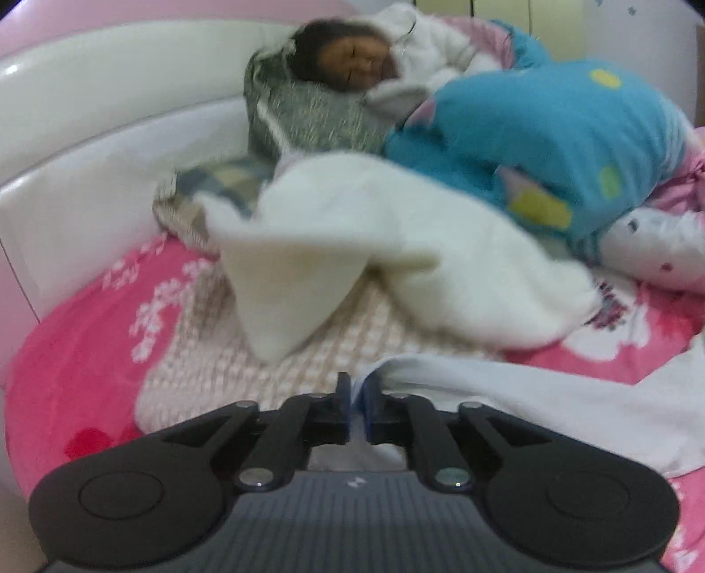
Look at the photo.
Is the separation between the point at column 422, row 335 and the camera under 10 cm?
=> nope
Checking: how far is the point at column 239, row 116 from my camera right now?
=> approximately 61.7 cm
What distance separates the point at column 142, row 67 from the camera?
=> approximately 39.7 cm
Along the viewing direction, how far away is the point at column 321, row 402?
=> approximately 10.1 cm
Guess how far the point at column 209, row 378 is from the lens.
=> approximately 22.4 cm
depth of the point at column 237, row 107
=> approximately 60.8 cm
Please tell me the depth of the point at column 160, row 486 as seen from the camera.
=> approximately 4.9 cm
